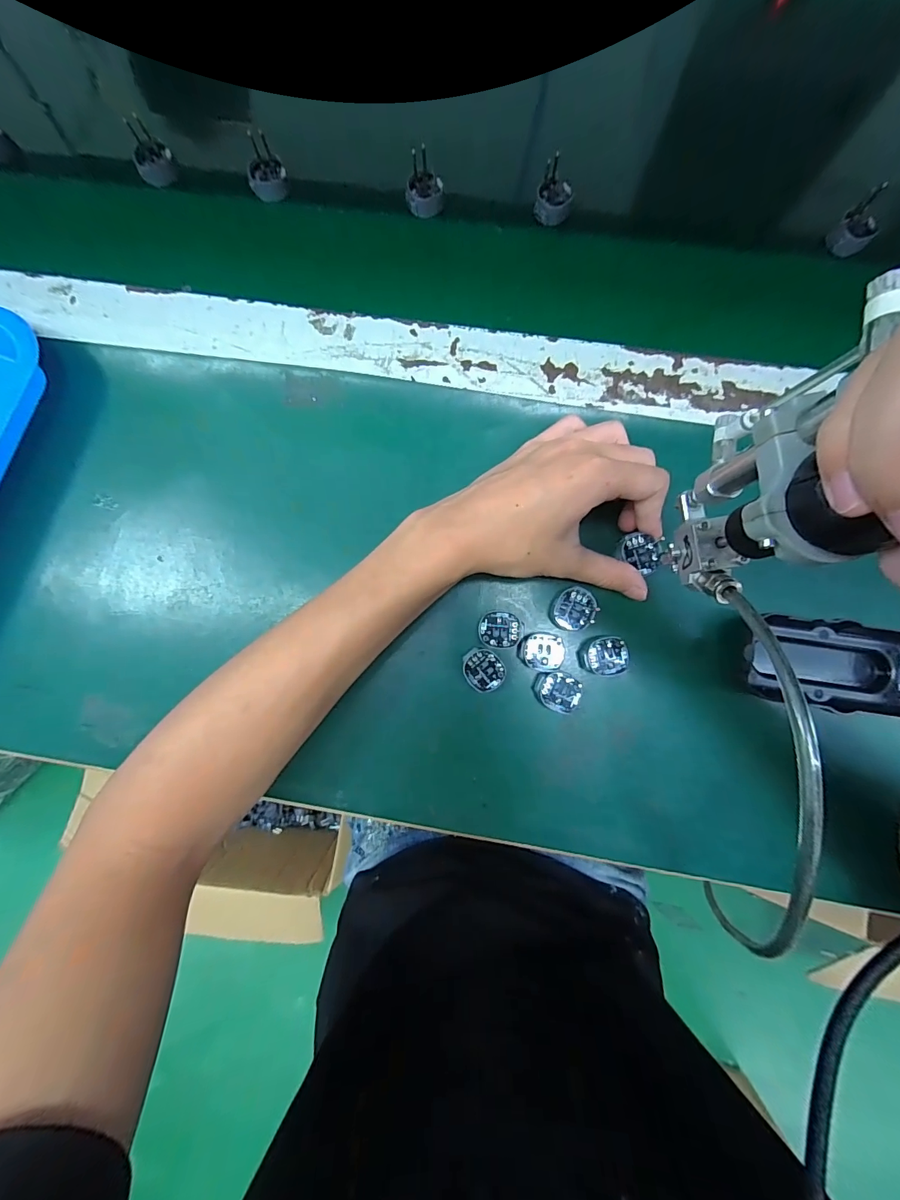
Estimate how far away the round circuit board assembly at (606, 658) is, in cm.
26.3
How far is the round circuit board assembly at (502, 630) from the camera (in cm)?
26.5
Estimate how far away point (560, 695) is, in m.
0.260
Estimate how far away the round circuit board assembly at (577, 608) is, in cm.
26.4
